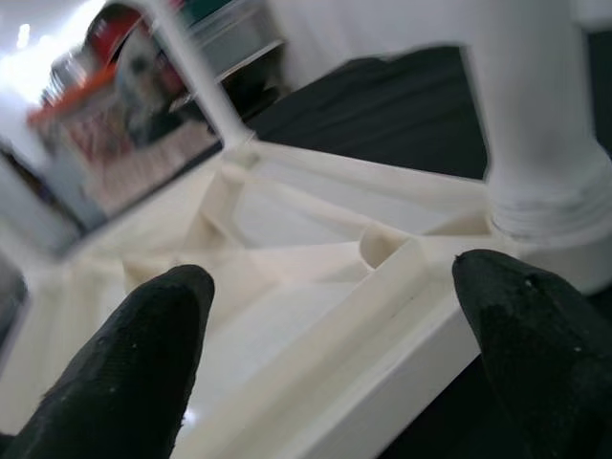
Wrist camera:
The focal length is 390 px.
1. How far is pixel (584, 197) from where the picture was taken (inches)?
6.6
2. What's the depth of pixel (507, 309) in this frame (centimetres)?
7.6
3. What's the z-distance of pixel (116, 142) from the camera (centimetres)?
119.4
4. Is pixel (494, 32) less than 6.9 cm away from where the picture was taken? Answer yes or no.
no
